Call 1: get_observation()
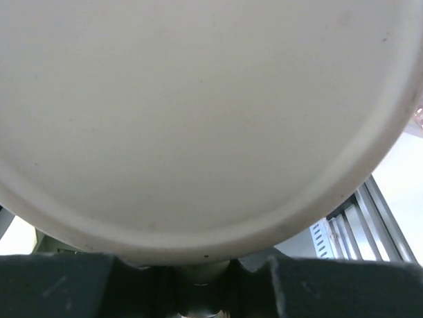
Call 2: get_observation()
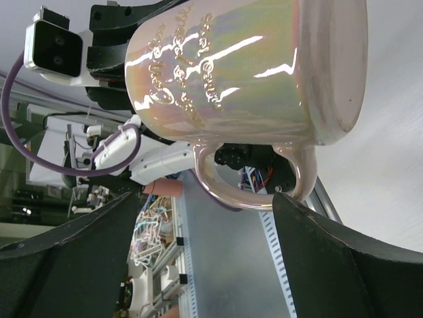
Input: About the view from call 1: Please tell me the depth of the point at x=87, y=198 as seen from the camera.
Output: 6.9 cm.
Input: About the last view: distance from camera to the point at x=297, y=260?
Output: Close to 10.9 cm.
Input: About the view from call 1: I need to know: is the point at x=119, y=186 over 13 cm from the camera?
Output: No.
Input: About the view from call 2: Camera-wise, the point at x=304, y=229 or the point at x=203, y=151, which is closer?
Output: the point at x=304, y=229
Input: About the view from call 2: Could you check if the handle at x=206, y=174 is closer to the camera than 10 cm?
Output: No.
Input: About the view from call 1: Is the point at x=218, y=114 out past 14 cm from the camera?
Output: No.
